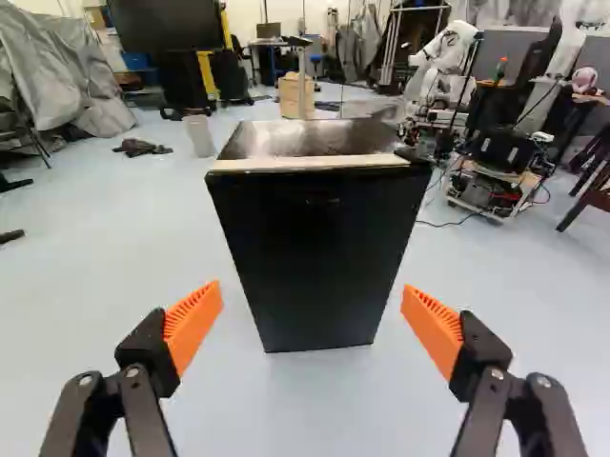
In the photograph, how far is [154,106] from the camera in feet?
15.240

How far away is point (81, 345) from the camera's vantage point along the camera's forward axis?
97.5cm

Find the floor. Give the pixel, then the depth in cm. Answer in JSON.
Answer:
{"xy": [87, 277], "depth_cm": 126.7}

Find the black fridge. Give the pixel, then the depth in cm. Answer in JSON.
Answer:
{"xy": [315, 257], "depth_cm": 60.4}

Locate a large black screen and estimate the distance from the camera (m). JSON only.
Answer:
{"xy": [163, 24], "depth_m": 2.926}

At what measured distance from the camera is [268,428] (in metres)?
0.769

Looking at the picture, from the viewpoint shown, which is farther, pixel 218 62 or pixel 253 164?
pixel 218 62

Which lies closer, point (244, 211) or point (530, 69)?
point (244, 211)

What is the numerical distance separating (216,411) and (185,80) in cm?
458.9

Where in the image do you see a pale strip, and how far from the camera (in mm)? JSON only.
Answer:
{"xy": [305, 164], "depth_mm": 488}

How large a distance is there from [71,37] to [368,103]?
4469 millimetres

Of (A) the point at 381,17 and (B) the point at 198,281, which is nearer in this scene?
(B) the point at 198,281

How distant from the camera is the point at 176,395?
2.759 ft

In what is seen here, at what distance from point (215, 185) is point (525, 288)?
62.12 inches

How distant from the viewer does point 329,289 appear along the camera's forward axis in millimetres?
702

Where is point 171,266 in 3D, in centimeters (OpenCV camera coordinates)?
(-85.5, 16.2, 133.8)

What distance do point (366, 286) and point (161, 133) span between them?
390.4cm

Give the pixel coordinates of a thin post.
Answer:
(302, 81)

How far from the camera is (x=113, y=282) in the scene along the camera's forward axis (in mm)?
1247

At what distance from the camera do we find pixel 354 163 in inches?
19.34

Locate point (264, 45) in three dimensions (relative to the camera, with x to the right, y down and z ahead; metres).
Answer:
(-1.264, -4.823, 5.562)

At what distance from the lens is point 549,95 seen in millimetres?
1338
